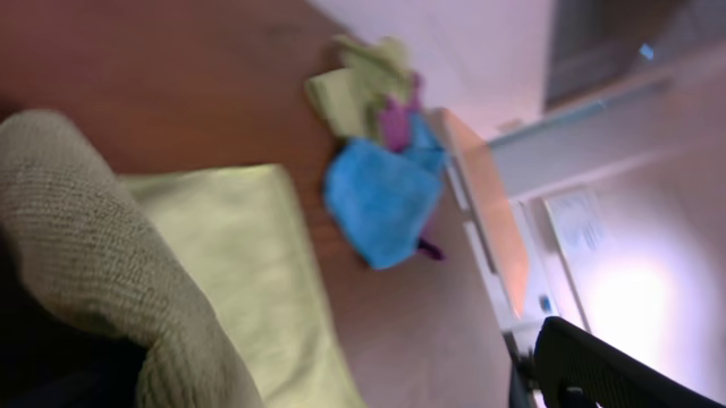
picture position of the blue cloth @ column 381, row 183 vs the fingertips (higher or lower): higher
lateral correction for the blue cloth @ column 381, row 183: right
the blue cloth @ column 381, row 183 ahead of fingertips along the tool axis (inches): 14.0
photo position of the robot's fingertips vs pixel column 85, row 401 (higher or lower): higher
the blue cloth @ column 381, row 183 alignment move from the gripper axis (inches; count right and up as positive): (0.8, -4.2)
